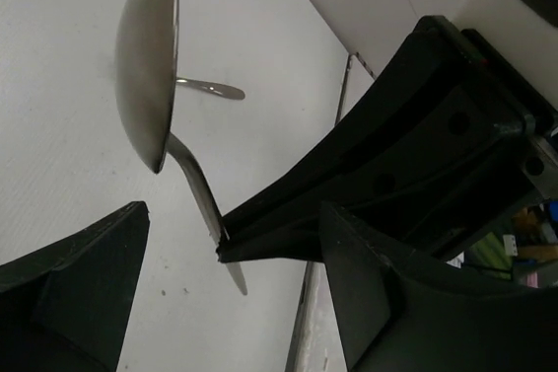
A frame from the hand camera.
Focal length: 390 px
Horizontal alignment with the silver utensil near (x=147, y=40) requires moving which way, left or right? left
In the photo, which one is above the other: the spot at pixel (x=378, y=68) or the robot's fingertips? the spot at pixel (x=378, y=68)
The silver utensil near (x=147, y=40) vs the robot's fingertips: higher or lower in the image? higher
